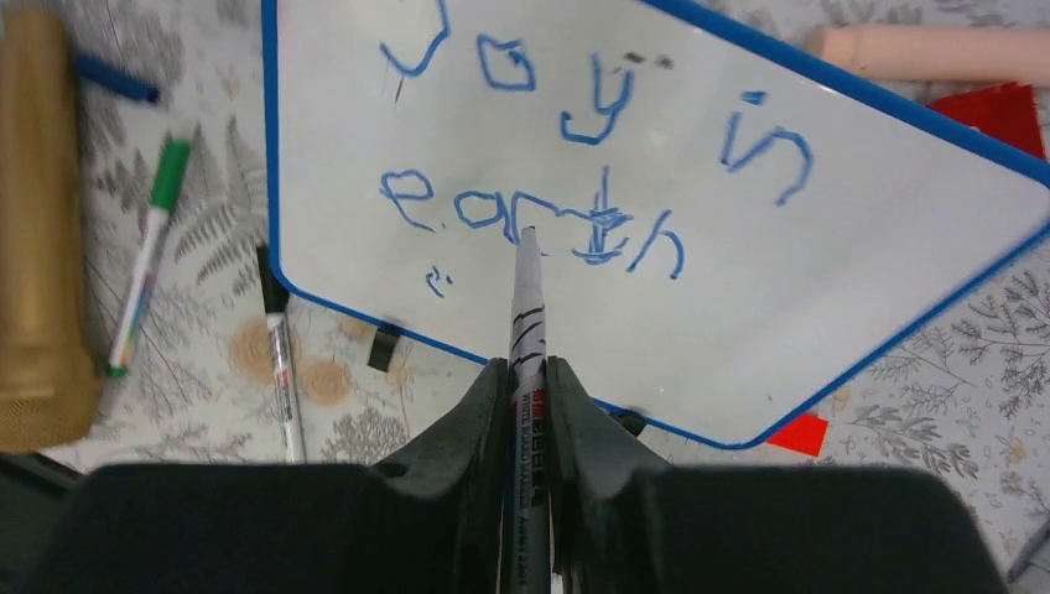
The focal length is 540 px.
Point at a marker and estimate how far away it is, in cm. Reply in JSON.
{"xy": [176, 149], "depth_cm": 30.5}
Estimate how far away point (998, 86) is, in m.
0.345
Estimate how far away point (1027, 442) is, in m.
0.384
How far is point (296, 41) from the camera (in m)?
0.204
